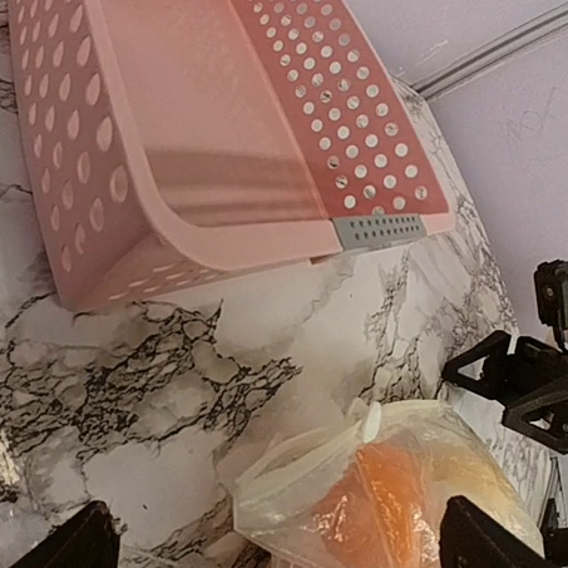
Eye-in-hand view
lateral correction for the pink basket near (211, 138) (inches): 1.5 to the left
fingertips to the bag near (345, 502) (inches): 2.1
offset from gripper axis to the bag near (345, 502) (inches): 1.0 to the right, 1.3 down
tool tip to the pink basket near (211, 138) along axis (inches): 7.2
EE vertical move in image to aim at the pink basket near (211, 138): up
